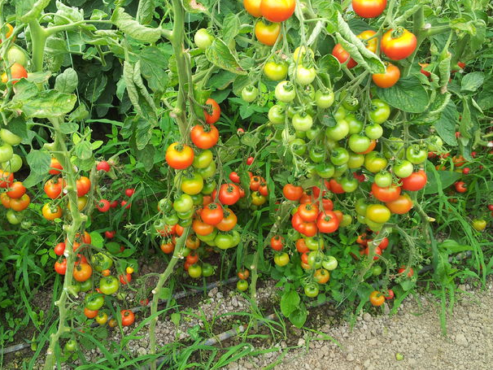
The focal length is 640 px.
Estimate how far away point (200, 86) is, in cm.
117.4
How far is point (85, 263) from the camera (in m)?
1.360
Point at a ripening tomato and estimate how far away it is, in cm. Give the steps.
Location: (369, 3)
Edge pixels: (352, 7), (386, 0)
Size in the image = √((386 - 352)² + (7 - 0)²) = 35 px
True size ≈ 5.7 cm
Distance from the camera = focal length × true size / size in the image = 640 × 5.7 / 35 = 104.2 cm
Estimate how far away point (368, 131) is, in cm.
110.2
